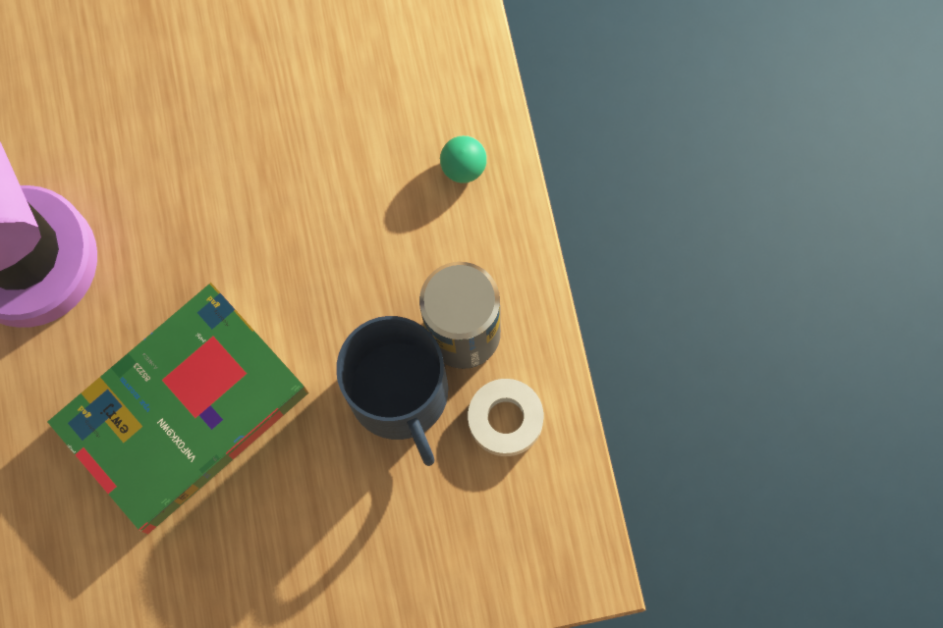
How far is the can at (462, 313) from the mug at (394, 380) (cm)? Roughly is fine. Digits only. 14
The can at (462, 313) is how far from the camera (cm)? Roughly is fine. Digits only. 119
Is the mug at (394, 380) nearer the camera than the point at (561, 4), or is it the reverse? mug at (394, 380)
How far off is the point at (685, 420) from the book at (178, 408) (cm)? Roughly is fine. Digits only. 97
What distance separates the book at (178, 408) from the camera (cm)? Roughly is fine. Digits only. 127
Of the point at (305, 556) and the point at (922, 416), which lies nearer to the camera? point at (305, 556)
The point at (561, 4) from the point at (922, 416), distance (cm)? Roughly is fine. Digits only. 81
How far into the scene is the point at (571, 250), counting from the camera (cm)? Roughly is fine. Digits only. 213
